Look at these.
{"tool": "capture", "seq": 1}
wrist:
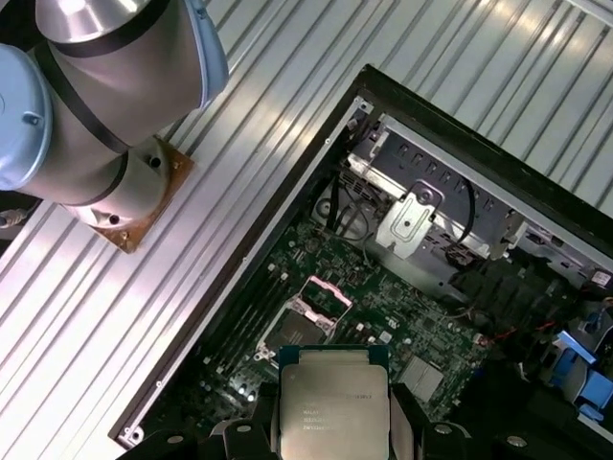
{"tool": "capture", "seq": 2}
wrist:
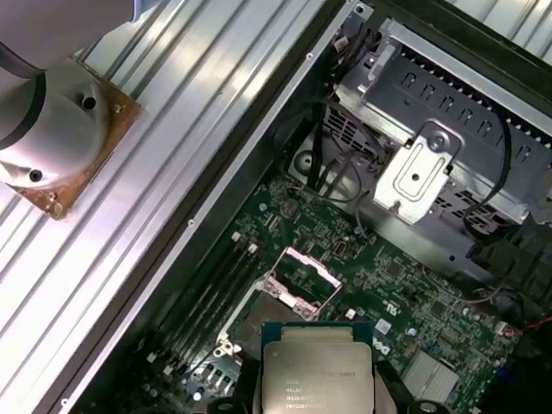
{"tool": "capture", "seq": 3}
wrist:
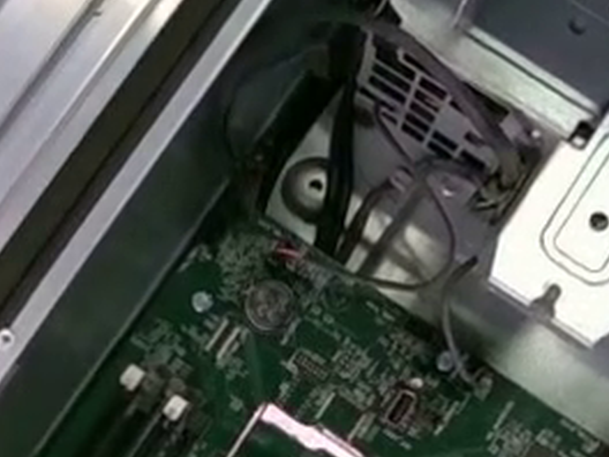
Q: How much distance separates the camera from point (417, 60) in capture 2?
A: 13.1 inches
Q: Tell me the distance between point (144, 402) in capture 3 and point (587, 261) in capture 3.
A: 6.7 inches
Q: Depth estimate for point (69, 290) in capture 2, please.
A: 16.8 inches
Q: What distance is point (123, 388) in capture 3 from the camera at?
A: 14.0 inches
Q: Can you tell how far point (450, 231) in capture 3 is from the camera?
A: 14.0 inches
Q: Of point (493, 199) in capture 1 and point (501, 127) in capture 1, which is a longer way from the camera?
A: point (501, 127) in capture 1
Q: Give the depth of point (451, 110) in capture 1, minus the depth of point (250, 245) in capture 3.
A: 6.6 inches
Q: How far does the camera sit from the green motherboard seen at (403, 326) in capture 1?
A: 19.4 inches
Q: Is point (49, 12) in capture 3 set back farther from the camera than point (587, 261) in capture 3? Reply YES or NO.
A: YES
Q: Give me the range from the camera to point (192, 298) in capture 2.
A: 15.5 inches
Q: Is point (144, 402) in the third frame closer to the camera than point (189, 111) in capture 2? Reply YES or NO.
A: YES
